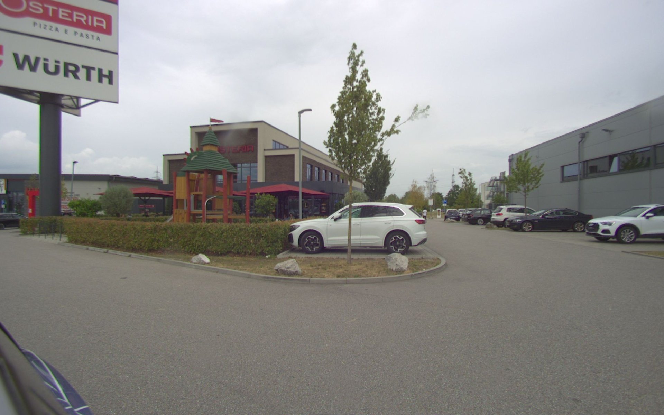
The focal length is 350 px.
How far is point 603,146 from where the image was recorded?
2122cm

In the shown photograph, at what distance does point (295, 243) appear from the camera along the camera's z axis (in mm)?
11705

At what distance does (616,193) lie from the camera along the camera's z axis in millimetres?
20041

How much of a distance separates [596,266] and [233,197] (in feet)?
40.6

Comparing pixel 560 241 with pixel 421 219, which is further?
pixel 560 241

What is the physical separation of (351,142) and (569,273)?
574 cm

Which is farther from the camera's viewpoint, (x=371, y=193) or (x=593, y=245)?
(x=371, y=193)

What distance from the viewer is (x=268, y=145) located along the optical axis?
108 ft

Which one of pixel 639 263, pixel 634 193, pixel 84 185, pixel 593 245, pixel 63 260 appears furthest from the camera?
pixel 84 185

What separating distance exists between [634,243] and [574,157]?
12.7 m

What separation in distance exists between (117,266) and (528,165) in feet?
83.8

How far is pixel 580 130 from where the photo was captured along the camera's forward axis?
23.6 m

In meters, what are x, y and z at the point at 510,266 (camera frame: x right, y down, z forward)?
(4.71, 1.50, 8.85)

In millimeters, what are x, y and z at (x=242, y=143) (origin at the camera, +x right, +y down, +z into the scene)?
(-7980, -5825, 32758)

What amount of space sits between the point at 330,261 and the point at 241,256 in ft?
10.4

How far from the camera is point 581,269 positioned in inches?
322

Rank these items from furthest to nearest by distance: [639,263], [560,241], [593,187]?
[593,187] → [560,241] → [639,263]

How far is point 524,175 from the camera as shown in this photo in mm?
23627

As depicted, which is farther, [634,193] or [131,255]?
[634,193]

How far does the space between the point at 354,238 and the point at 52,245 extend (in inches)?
576

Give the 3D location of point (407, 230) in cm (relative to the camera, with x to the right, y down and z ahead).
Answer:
(258, 75, 1109)

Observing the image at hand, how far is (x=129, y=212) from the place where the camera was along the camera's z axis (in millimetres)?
19798

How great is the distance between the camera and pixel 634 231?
45.3 ft
